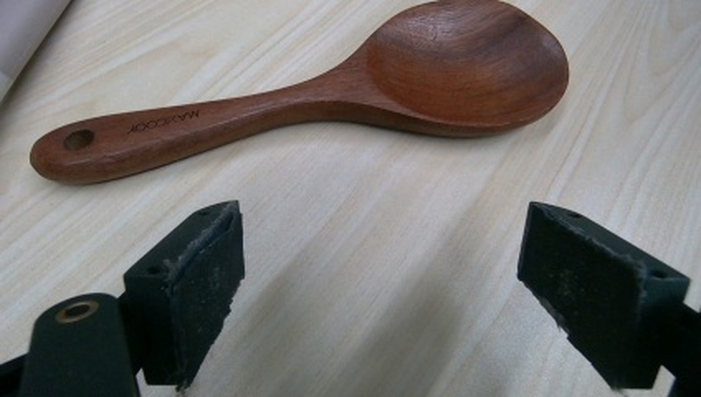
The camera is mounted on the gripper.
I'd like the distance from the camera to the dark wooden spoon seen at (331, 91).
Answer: 13.9 centimeters
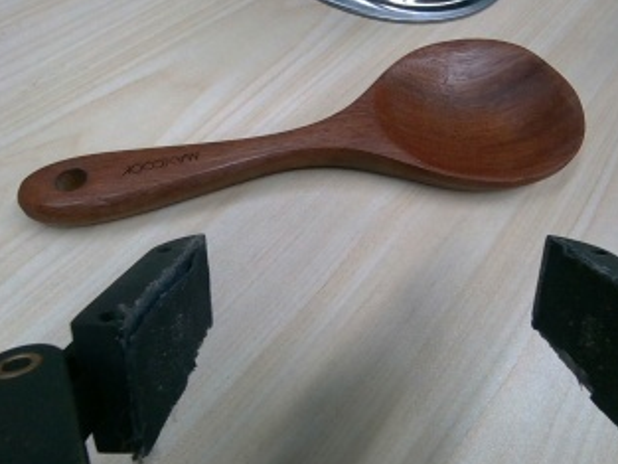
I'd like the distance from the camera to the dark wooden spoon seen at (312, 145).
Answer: 15.5 centimeters
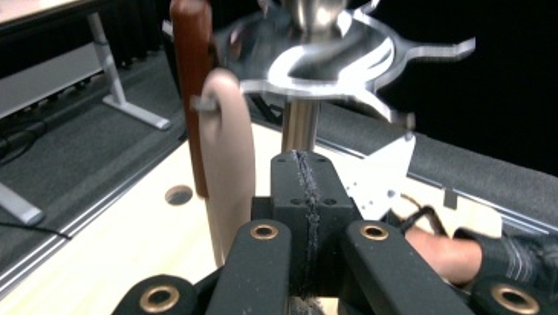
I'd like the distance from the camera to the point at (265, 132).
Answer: 73.1 centimeters
